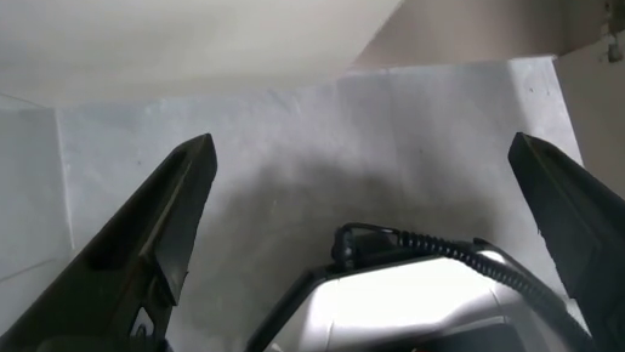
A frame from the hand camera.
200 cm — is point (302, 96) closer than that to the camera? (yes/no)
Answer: yes
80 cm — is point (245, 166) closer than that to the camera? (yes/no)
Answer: yes
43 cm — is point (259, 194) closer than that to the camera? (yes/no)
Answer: no
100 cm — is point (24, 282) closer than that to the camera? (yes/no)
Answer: yes
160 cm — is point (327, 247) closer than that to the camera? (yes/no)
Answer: yes
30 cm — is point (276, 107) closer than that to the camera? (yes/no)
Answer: no
